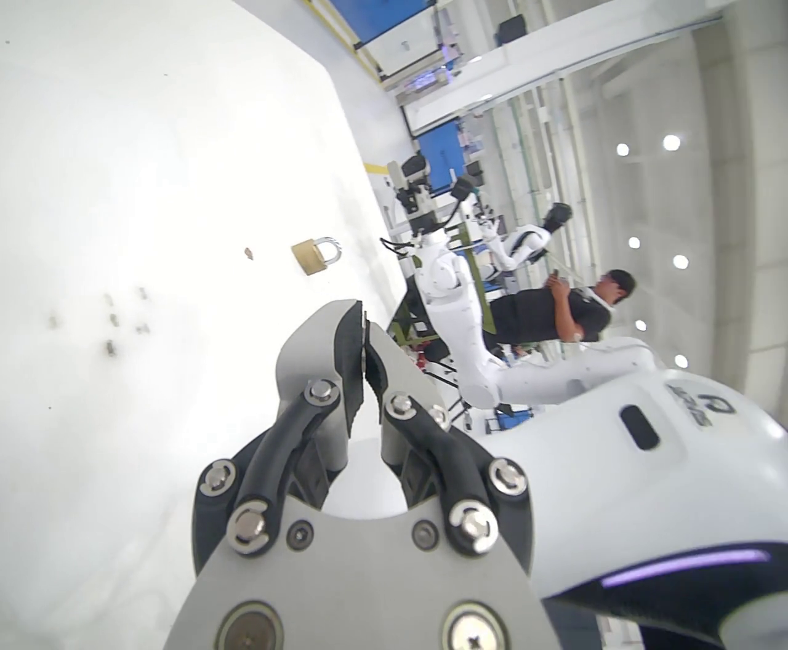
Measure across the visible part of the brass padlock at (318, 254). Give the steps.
True size ≈ 4.2 cm
Opposite edges: (312, 239), (324, 270)
Apparent size = √((324 - 312)² + (270 - 239)²) = 33 px
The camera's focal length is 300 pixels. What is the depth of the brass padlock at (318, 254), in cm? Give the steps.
Depth = focal length · true size / apparent size = 300 · 4.2 / 33 = 38.2 cm
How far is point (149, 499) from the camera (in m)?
0.18
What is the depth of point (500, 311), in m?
1.92
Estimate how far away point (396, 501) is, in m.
0.40
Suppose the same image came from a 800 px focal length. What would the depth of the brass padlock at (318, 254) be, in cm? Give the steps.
Depth = focal length · true size / apparent size = 800 · 4.2 / 33 = 101.8 cm
